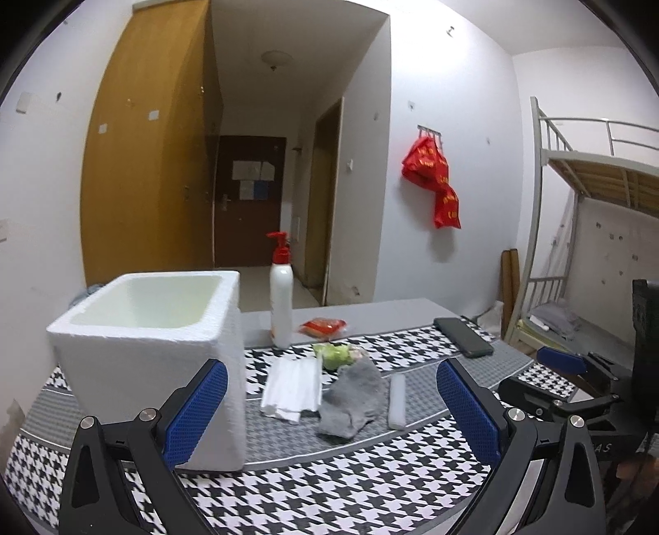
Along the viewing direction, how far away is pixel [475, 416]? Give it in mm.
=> 70 millimetres
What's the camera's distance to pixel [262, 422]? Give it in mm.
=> 268 millimetres
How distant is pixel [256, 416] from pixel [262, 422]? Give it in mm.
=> 13 millimetres
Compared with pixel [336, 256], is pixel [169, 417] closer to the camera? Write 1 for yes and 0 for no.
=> 1
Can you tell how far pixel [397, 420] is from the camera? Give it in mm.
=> 272 millimetres
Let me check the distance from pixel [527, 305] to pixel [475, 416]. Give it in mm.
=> 1767 millimetres
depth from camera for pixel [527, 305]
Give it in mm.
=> 1312 millimetres
